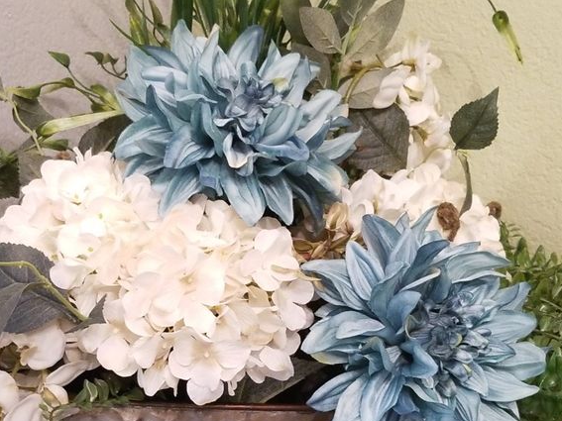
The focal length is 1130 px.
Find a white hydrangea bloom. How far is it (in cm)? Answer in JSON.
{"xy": [166, 279], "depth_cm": 66.0}
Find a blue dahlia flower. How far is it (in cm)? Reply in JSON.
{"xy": [422, 347], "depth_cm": 65.5}
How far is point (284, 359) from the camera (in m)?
0.683
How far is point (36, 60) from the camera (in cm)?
94.0
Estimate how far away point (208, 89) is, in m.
0.677
